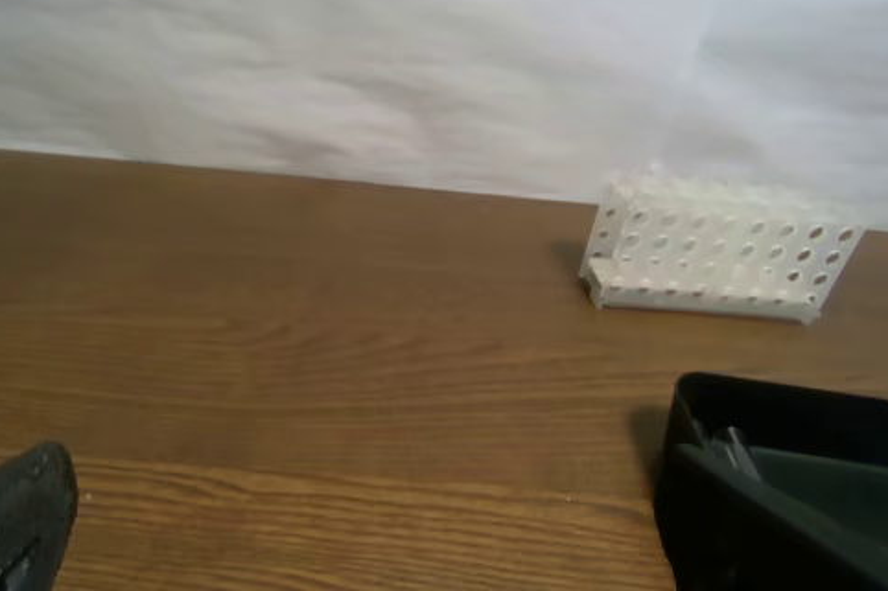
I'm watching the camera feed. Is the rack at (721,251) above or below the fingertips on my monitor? above
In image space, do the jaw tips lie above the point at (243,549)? yes
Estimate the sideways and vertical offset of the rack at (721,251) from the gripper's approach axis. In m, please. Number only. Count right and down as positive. (0.251, 0.121)
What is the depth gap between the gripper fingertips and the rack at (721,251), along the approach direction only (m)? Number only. 0.353
